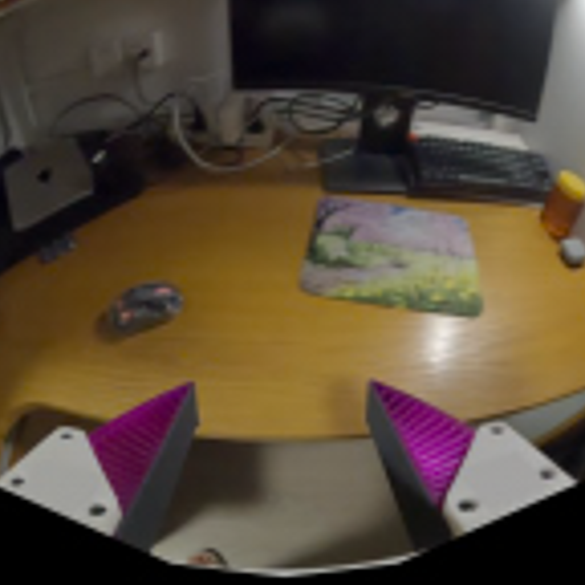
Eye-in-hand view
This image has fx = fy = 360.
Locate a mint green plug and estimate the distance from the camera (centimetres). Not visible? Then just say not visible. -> not visible
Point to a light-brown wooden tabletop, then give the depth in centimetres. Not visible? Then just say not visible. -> (x=237, y=257), 50.9 centimetres
